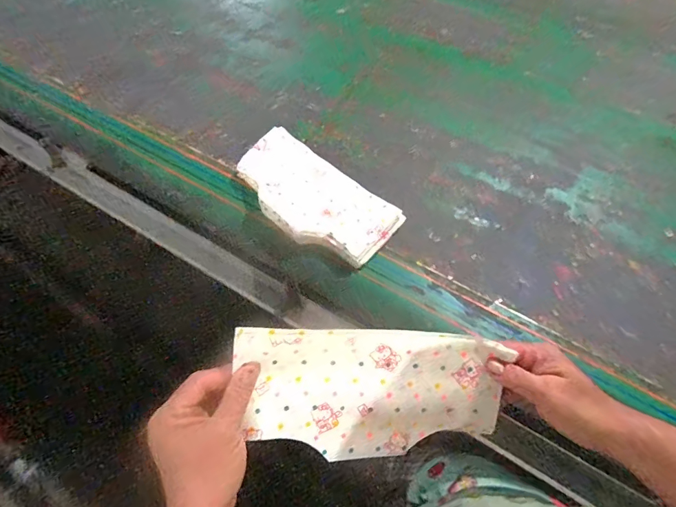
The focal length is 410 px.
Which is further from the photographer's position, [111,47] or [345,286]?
[111,47]

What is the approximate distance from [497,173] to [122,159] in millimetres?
704

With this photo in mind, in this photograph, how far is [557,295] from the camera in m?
0.615

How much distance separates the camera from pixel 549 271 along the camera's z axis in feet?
2.078

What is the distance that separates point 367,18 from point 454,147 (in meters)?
0.490

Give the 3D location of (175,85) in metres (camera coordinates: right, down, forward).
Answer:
(-0.358, -0.370, 0.897)

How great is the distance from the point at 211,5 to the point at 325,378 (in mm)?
1061

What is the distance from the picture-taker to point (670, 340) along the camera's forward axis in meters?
0.585

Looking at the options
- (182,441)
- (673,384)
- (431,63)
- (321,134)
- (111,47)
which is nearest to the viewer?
(182,441)

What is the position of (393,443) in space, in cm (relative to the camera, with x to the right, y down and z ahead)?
(6.0, 20.5, 43.7)

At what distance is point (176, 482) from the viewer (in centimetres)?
34.0

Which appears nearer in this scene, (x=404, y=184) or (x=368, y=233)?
(x=368, y=233)

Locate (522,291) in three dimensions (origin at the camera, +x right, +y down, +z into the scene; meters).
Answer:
(0.281, 0.057, 0.617)

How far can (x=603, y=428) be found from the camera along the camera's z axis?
0.370m

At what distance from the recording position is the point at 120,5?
3.540 feet

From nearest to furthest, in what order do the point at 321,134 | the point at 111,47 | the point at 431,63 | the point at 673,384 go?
1. the point at 673,384
2. the point at 321,134
3. the point at 431,63
4. the point at 111,47

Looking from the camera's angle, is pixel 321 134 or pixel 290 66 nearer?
pixel 321 134

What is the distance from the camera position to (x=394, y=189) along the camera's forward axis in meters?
0.716

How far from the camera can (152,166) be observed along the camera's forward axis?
76.1 cm

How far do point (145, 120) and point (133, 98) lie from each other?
8.3cm

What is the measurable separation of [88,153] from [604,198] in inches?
37.31

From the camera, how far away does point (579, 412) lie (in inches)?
14.76

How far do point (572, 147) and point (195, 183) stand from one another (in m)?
0.708
